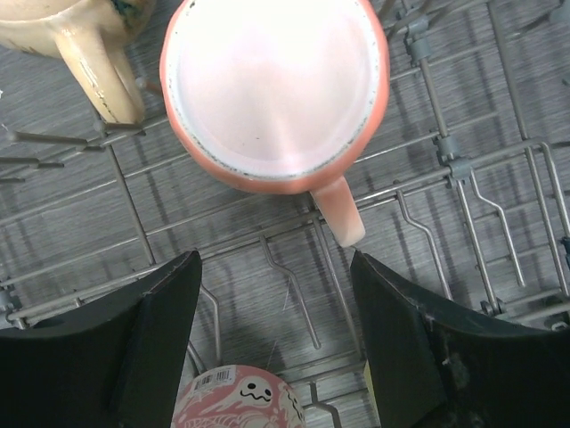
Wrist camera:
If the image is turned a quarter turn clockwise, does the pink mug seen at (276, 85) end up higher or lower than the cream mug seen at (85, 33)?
Lower.
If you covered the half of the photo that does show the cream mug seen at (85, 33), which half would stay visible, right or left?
Right.
